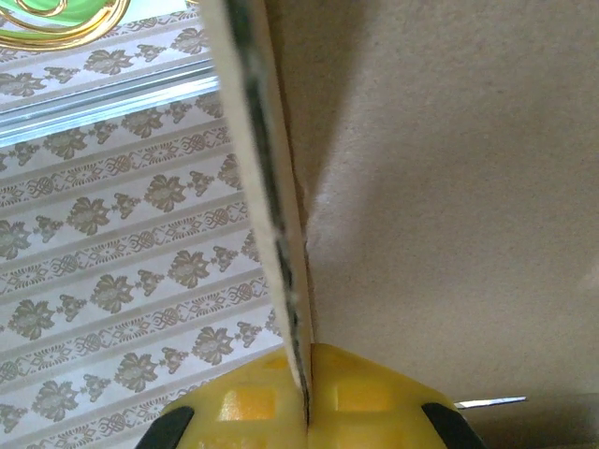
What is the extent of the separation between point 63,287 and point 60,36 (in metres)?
0.549

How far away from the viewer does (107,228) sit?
634mm

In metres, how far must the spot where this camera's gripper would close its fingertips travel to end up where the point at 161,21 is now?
0.563

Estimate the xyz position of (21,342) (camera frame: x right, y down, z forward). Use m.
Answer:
(-0.470, 0.199, 0.606)

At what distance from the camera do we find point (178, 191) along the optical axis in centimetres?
65.2

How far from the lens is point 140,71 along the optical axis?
607 millimetres

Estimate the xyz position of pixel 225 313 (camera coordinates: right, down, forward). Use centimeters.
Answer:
(-13.7, 15.9, 64.7)

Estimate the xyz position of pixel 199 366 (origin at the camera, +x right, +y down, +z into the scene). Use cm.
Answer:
(-17.9, 24.8, 63.6)

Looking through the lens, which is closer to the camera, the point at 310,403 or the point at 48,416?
the point at 310,403

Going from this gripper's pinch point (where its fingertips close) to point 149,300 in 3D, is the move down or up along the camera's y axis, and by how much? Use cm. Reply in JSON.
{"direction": "down", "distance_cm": 9.8}

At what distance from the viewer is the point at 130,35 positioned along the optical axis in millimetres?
516

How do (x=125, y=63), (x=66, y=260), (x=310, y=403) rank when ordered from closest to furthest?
(x=310, y=403) < (x=125, y=63) < (x=66, y=260)

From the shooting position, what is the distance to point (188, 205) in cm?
65.3

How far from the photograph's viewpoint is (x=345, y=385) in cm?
7.1

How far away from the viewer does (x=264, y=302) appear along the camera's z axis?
656 mm

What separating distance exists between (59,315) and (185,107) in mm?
423

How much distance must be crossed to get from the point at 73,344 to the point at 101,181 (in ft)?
0.928

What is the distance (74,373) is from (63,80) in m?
0.481

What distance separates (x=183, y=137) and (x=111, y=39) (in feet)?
0.621

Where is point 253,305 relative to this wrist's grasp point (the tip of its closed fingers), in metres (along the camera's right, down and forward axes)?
(-0.089, 0.109, 0.560)

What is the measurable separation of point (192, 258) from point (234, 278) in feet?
0.269

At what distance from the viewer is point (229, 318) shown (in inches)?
25.48

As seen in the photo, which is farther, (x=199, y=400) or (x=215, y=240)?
(x=215, y=240)

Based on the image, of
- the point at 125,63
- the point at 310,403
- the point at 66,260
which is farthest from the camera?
the point at 66,260

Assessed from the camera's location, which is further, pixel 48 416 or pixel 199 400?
pixel 48 416

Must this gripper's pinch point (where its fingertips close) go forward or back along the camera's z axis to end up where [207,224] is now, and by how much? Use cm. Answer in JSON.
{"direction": "forward", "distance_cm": 56.1}

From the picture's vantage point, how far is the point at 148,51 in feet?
1.857
